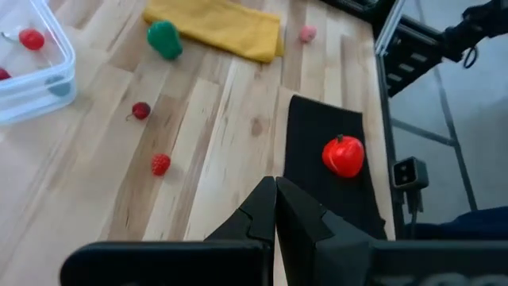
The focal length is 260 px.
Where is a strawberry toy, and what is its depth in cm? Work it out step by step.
Location: (161, 161)
Edges: (161, 153), (161, 175)
Apparent size = 175 - 153 = 22 px
True size ~ 2.7 cm
Depth = focal length * true size / apparent size = 260 * 2.7 / 22 = 31.9 cm
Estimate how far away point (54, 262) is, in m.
0.26
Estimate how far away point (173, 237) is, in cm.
30.2
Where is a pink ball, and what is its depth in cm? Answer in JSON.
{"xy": [307, 32], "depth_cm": 52.3}
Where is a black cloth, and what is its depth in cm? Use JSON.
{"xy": [318, 121], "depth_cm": 43.5}
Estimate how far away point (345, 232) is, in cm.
6.1
